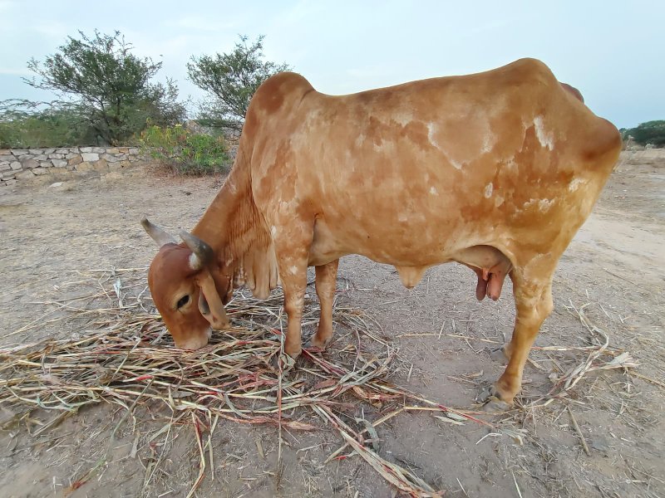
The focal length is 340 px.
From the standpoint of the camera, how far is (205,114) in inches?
511

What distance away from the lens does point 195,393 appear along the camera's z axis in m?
2.19

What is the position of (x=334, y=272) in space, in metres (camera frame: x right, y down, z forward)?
(0.02, 0.18, 2.66)

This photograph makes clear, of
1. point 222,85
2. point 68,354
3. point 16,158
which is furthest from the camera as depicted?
point 222,85

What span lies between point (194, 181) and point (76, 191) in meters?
2.86

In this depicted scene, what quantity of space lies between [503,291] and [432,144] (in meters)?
2.59

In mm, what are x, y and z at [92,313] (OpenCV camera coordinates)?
(-2136, 574, 3055)

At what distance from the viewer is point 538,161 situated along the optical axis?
159 centimetres

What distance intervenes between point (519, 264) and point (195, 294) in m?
2.00

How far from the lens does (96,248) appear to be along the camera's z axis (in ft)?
15.5

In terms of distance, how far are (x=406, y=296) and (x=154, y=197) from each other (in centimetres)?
700

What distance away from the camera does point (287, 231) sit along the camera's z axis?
211 cm

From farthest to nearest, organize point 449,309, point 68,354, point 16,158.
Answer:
1. point 16,158
2. point 449,309
3. point 68,354

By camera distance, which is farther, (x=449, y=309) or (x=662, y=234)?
(x=662, y=234)

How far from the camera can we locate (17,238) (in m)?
5.16

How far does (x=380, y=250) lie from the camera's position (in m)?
2.00

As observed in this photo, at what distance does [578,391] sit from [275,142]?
8.39ft

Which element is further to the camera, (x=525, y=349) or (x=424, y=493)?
(x=525, y=349)

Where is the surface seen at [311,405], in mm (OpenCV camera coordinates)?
(-130, 962, 2105)

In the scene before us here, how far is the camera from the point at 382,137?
179 cm

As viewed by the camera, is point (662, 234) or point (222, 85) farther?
point (222, 85)

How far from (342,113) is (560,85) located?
1.07 meters

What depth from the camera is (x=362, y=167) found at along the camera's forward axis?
1832 millimetres
